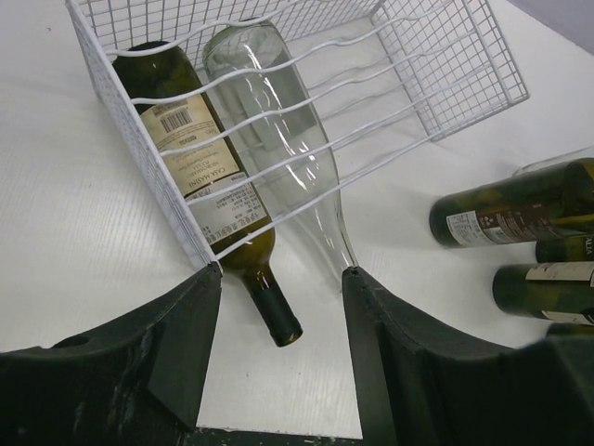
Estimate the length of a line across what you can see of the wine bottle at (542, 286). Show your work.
Real size ~ 6.9 cm
Edge pixels: (542, 264), (542, 318)
Apparent size = 318 - 264 = 54 px
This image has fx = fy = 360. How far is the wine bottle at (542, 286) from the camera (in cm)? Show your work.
Distance = focal length * real size / apparent size = 360 * 6.9 / 54 = 46.0 cm
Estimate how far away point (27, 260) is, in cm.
32.2
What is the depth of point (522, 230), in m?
0.37
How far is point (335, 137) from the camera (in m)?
0.45
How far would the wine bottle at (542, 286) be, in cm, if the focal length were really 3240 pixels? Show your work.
Distance = focal length * real size / apparent size = 3240 * 6.9 / 54 = 414.0 cm
